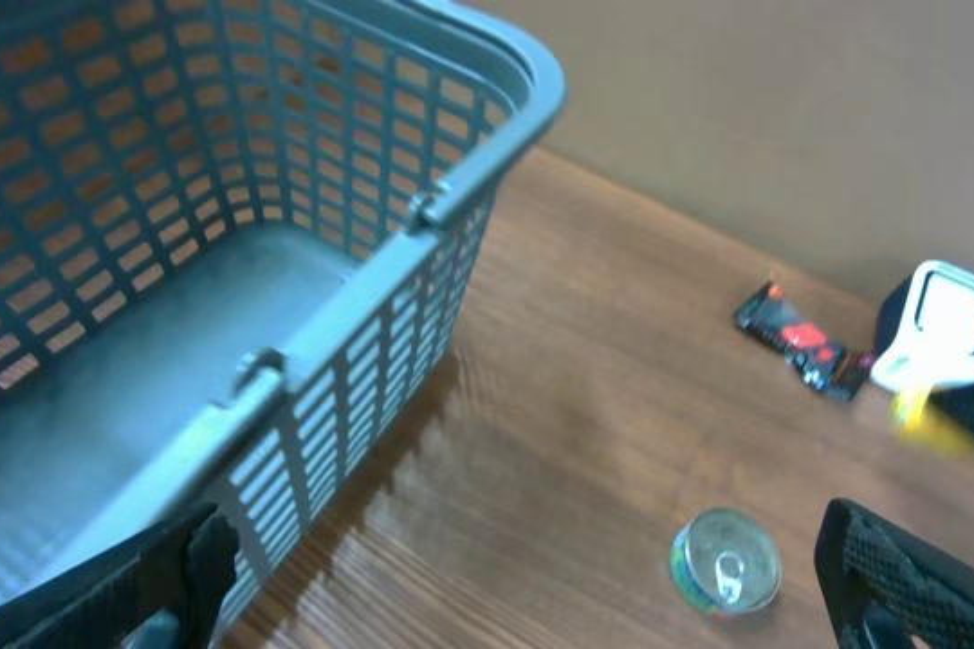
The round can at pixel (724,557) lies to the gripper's right.
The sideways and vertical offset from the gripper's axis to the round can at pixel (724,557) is 14.8 centimeters to the right and 27.5 centimeters down.
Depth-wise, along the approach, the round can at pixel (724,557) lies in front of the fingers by 24.4 centimeters.
